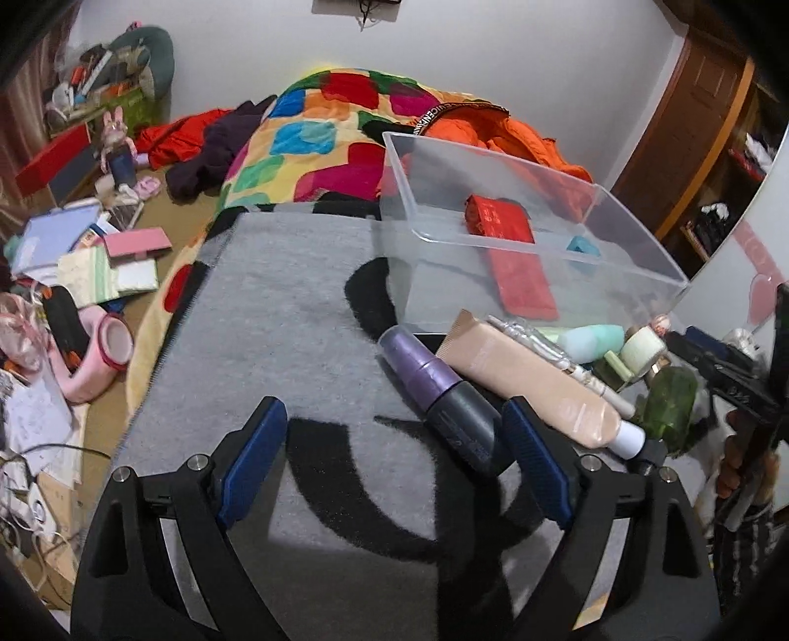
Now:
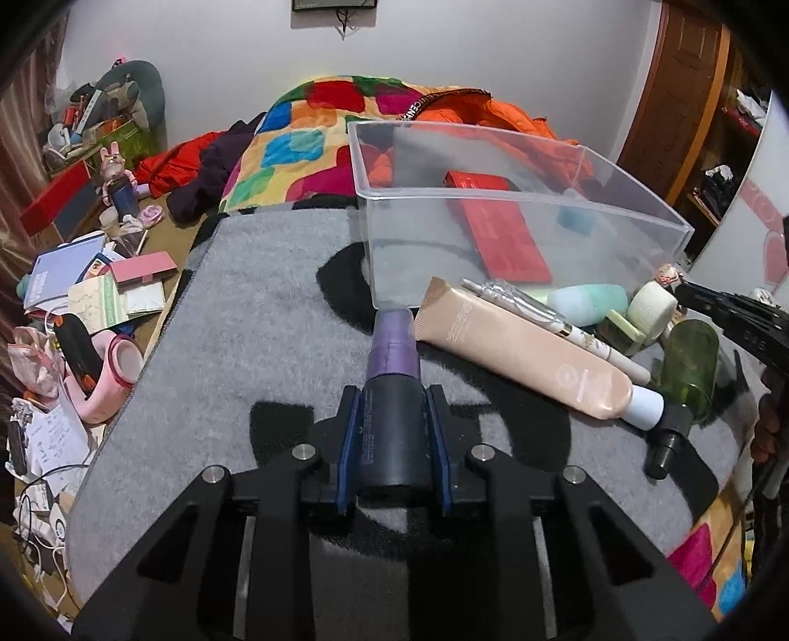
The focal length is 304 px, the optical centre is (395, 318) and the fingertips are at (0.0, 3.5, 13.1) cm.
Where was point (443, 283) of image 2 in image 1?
[471, 316]
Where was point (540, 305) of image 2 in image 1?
[552, 344]
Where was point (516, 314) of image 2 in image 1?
[531, 351]
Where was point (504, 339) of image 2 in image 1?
[518, 372]
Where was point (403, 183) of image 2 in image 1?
[423, 197]
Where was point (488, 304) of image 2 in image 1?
[509, 340]
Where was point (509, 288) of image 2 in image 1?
[528, 327]
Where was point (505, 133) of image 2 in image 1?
[525, 163]
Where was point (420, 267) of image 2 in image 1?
[447, 296]
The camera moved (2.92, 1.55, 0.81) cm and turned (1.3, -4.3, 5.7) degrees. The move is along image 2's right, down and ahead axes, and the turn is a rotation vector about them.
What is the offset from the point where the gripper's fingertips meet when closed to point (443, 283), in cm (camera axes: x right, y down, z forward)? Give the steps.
In image 1: (471, 316)
Lens distortion: small
With the camera's turn undone = (471, 316) rotated by (-1.3, 4.3, -5.7) degrees = (495, 314)
Parallax in x = 495 − 443 = 52 px
Pixels from centre = 495 − 395 = 100 px
Depth = (focal length × move right − pixels from centre × move ahead) ÷ parallax = (304 × 2.92 − 100 × 0.81) ÷ 52 = (887.68 − 81) ÷ 52 = 806.68 ÷ 52 = 15.5 cm
Right of the camera = (x − centre x) × depth ÷ focal length = (443 − 395) × 15.5 ÷ 304 = 2.4 cm
Down from the camera = (y − centre y) × depth ÷ focal length = (283 − 318) × 15.5 ÷ 304 = -1.8 cm
Offset = (right, down, depth) − fingertips = (2.4, -1.8, 15.5) − (0.0, 3.5, 13.1) = (2.4, -5.3, 2.4) cm
Between the fingers? no
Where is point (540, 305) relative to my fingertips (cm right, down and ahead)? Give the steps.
In image 1: (552, 344)
Lens distortion: too large to triangulate
Depth ≈ 14.7 cm
Right of the camera ≈ 7.7 cm
Down from the camera ≈ -0.7 cm
Offset = (right, down, depth) − fingertips = (7.7, -0.7, 14.7) − (0.0, 3.5, 13.1) = (7.7, -4.2, 1.6) cm
Between the fingers? no
